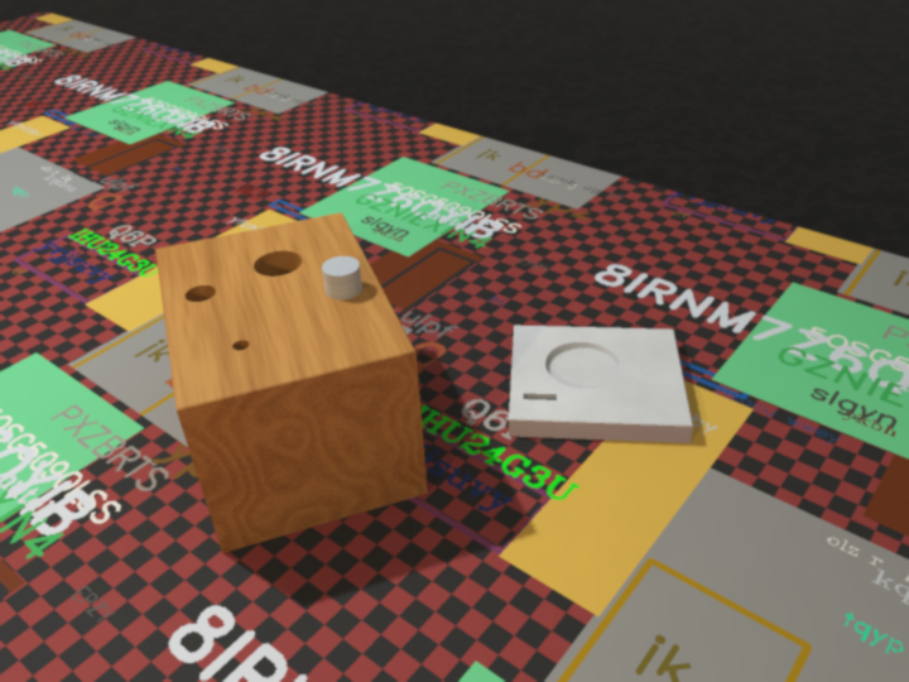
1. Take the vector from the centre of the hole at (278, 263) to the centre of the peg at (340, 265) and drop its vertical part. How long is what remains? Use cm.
3.8 centimeters.
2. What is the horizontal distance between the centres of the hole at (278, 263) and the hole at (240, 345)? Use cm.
5.8 centimeters.
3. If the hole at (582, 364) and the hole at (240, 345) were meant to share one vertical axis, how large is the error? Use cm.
15.4 centimeters.
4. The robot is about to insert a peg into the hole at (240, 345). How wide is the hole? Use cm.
0.6 centimeters.
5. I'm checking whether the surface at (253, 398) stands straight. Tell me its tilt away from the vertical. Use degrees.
2 degrees.
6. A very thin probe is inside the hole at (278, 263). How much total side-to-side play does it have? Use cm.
2.1 centimeters.
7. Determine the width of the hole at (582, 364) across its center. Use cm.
3.6 centimeters.
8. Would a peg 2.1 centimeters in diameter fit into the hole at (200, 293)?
No.
